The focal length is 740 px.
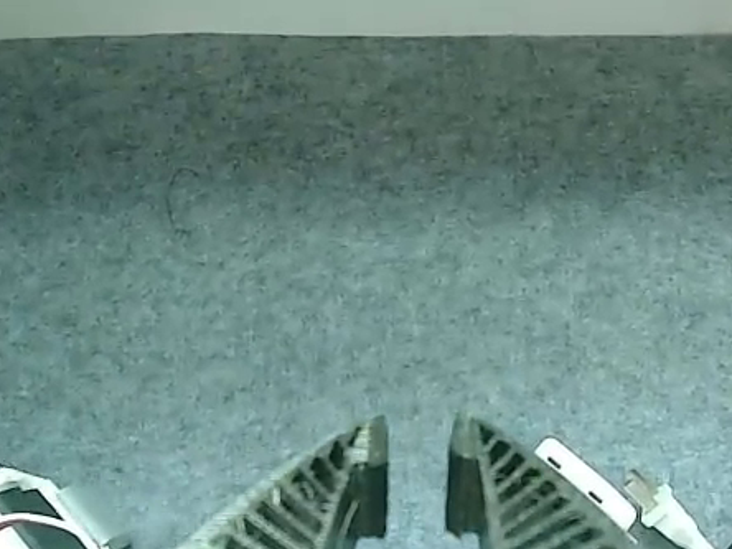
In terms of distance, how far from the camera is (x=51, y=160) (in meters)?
0.391

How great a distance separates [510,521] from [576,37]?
36.3 centimetres

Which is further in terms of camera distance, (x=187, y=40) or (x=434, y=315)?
(x=187, y=40)

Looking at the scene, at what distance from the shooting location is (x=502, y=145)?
0.384 meters

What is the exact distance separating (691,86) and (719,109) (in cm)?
2.0

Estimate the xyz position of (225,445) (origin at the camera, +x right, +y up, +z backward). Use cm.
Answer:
(-6.2, -7.6, -33.4)

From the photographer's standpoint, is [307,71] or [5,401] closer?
[5,401]

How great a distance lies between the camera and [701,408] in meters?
0.330

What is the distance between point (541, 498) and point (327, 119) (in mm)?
314

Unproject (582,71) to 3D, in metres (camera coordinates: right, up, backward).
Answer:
(0.118, 0.110, -0.400)

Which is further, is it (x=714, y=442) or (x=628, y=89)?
(x=628, y=89)

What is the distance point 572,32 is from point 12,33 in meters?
0.297

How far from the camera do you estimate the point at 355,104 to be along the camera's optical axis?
396mm

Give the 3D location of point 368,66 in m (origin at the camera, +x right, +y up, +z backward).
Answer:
(0.002, 0.111, -0.404)

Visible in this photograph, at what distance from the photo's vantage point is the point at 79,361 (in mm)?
352

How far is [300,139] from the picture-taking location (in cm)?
38.9

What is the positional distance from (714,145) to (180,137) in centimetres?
27.7

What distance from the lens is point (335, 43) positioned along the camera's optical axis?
41.0cm

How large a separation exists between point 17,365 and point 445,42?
0.266 meters

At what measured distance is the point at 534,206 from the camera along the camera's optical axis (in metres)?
0.371

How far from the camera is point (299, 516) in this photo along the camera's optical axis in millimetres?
104
